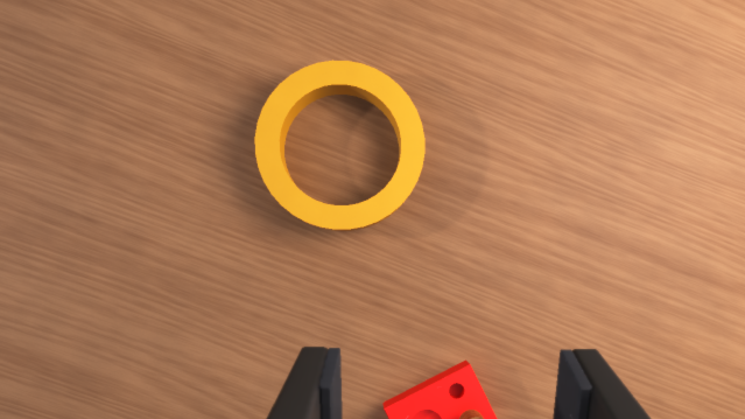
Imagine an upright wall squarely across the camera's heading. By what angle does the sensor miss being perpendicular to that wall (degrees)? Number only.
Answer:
5
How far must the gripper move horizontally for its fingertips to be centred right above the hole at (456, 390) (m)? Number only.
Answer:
0.072
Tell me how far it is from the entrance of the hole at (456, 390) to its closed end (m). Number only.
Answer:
0.009
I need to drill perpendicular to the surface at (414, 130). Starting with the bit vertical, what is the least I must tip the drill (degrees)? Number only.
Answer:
0
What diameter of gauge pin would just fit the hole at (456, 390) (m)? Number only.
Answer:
0.010
